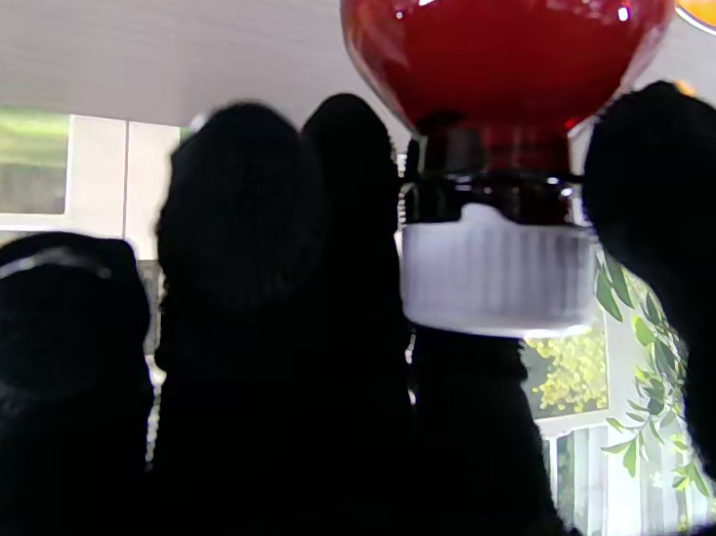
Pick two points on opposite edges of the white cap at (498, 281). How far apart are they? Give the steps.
True size ≈ 1.8 cm
Endpoints: (496, 334), (502, 216)
Size in pixels = √((502 - 496)² + (334 - 216)²) = 118 px
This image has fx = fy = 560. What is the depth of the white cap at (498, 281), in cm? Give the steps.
Distance from the camera = focal length × true size / size in pixels = 560 × 1.8 / 118 = 8.5 cm
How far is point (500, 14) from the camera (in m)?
0.079
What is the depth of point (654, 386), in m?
0.726
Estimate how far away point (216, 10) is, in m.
0.277
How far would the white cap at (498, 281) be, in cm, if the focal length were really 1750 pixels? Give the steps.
Distance from the camera = focal length × true size / size in pixels = 1750 × 1.8 / 118 = 26.7 cm
